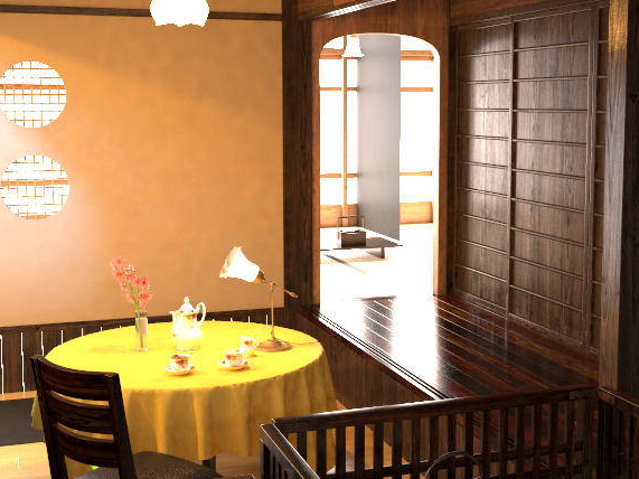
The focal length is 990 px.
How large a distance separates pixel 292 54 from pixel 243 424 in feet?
11.0

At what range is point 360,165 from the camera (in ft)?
37.6

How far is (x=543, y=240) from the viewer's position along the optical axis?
6094 millimetres

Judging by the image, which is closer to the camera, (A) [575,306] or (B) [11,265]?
(A) [575,306]

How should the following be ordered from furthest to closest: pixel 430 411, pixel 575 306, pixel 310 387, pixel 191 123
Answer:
pixel 191 123
pixel 575 306
pixel 310 387
pixel 430 411

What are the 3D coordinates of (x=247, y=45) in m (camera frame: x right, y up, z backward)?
(-0.49, 1.33, -6.76)

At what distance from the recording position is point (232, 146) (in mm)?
6823

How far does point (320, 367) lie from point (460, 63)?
332cm

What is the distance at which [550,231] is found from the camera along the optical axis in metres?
6.01

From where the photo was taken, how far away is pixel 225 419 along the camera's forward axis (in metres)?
4.25

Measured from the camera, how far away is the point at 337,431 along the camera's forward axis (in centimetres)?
304

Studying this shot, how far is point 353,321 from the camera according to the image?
659cm

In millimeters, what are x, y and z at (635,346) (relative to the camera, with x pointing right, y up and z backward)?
(1083, -367, -3372)

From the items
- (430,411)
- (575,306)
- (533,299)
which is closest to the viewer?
(430,411)

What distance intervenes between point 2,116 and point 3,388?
176 centimetres

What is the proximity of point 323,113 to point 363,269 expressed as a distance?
7.44 metres

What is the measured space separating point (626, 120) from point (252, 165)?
12.9 feet

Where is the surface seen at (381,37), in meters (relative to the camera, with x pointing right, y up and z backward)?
(0.67, 2.19, -10.66)

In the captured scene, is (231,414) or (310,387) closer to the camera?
(231,414)

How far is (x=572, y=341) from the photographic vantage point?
19.0 feet

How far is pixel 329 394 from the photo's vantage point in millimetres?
4860

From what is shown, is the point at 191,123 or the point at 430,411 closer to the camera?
the point at 430,411

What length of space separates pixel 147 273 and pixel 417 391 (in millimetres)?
2438
